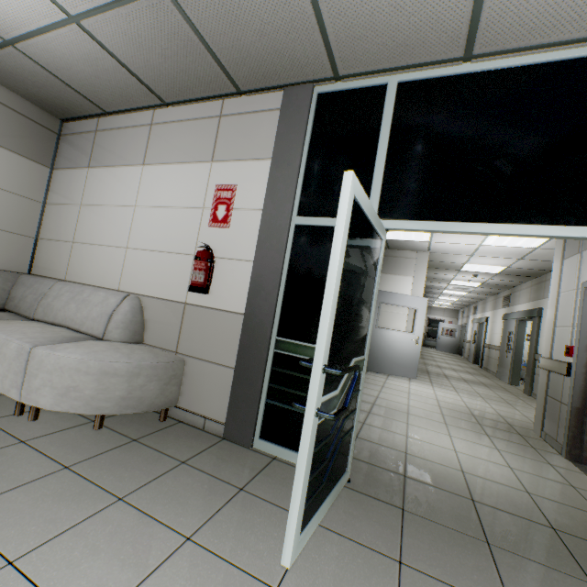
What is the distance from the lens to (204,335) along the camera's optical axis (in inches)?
112

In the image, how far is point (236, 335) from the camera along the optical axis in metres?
2.72

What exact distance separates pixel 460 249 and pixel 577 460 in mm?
4691

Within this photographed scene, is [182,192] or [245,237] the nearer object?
[245,237]

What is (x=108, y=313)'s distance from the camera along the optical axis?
9.80ft

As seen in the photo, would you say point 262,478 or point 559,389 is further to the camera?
point 559,389

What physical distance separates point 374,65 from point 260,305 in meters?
2.19

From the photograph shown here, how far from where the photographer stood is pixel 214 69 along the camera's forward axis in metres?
2.71

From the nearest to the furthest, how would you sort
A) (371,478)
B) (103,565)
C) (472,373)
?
(103,565) < (371,478) < (472,373)

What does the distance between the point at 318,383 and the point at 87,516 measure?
1387 millimetres

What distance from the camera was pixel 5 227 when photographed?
3732mm

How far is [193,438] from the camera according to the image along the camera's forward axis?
251 cm

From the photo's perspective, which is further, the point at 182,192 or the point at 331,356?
the point at 182,192

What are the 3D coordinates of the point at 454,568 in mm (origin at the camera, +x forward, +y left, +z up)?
(1585, -869, -1483)

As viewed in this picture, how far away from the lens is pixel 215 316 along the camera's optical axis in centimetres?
283

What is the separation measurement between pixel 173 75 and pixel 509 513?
4.74m

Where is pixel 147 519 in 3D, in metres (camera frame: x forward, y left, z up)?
(1.56, 0.78, -1.21)

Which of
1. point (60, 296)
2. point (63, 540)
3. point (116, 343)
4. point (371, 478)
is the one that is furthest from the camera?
point (60, 296)

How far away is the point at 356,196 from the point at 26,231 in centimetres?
458

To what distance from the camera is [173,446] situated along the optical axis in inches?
92.1

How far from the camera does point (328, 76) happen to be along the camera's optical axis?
2.57 meters

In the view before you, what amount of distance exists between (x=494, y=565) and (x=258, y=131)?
3673mm

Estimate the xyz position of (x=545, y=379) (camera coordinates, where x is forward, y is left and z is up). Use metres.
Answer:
(4.31, -3.70, -1.26)
